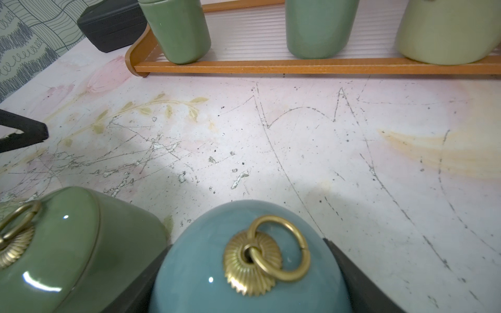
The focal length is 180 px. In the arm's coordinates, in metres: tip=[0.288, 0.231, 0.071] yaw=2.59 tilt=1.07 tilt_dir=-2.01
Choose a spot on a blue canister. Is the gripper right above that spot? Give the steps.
Blue canister: at (230, 268)
Going straight down, the gripper lands at: (249, 252)
Offset right in the image ≈ 0.002 m
Offset up in the image ≈ -0.008 m
Image right, in the arm's axes = (cos(yaw), sin(yaw)) = (cos(2.59), sin(2.59)) = (-0.852, 0.524)
Image up, in the arm's axes = (-sin(yaw), cos(yaw)) = (-0.524, -0.852)
Move = offset right · image right + offset up · image up = 0.002 · (-0.852, 0.524) + (-0.008) · (-0.524, -0.852) = (0.002, 0.008) m
New position = tip + move = (0.288, 0.231) + (0.002, 0.008) = (0.290, 0.239) m
Length of the move = √(0.002² + 0.008²) = 0.008 m
Lined up (within 0.02 m)? 0.008 < 0.02, so yes
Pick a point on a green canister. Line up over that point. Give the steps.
Green canister: at (174, 17)
Going straight down, the gripper lands at: (249, 252)
Offset right in the image ≈ -0.089 m
Offset up in the image ≈ 0.236 m
Image right, in the arm's axes = (cos(yaw), sin(yaw)) = (cos(2.59), sin(2.59)) = (-0.852, 0.524)
Image up, in the arm's axes = (-sin(yaw), cos(yaw)) = (-0.524, -0.852)
Move = offset right · image right + offset up · image up = -0.089 · (-0.852, 0.524) + 0.236 · (-0.524, -0.852) = (-0.048, -0.248) m
New position = tip + move = (0.288, 0.231) + (-0.048, -0.248) = (0.240, -0.017) m
Length of the move = √((-0.048)² + (-0.248)²) = 0.253 m
Already lined up (within 0.02 m)? 0.253 ≥ 0.02, so no
